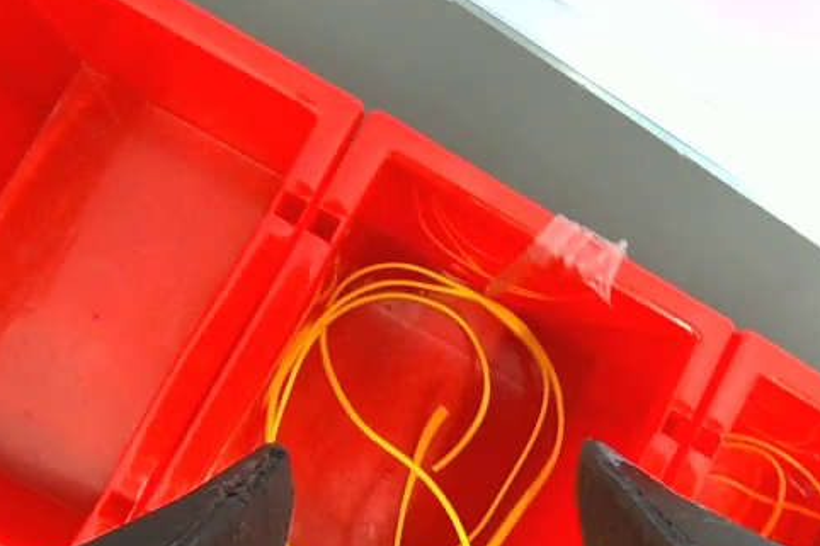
Should the TCP slide left or right to align with the red tray at [102, 164]?
[a] right [b] left
b
What is the projected distance from the fingertips to the red tray at [102, 164] along the approach direction?
[a] 13.1 centimetres [b] 9.0 centimetres [c] 6.2 centimetres [d] 4.3 centimetres
a
